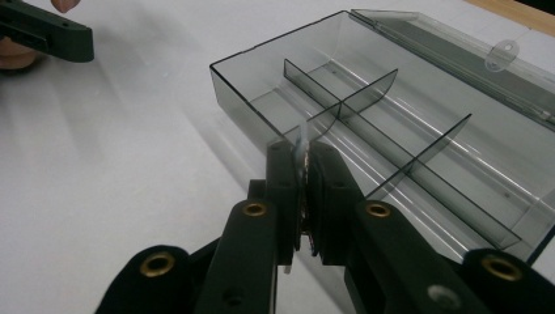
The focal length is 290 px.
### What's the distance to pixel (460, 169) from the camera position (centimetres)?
approximately 18.5 centimetres

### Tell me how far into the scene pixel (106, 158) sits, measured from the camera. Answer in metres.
approximately 0.192 metres

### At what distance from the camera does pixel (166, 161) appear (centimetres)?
approximately 19.0 centimetres

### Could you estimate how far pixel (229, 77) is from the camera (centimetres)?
approximately 19.2 centimetres

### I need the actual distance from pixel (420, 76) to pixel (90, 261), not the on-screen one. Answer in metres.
approximately 0.235 metres

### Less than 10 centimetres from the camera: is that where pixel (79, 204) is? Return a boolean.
false

